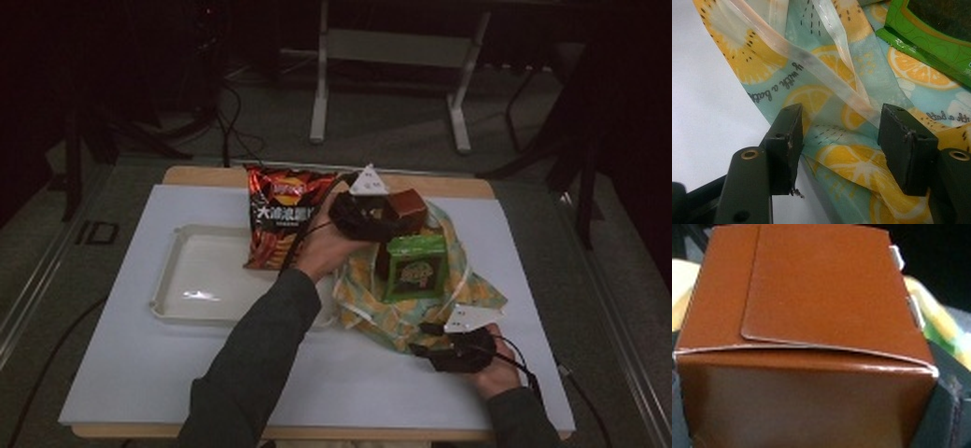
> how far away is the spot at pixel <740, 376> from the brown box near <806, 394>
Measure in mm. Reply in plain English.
That's roughly 14 mm.
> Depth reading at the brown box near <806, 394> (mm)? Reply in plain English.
Looks like 83 mm.
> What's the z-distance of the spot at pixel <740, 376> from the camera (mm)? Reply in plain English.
79 mm.
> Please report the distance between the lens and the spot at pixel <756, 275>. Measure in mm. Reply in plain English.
Close to 100 mm.
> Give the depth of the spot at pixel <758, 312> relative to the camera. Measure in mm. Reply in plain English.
Maybe 88 mm.
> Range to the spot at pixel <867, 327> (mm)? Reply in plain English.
It's about 89 mm away.
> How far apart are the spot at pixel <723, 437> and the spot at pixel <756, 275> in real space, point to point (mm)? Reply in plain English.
My estimate is 41 mm.
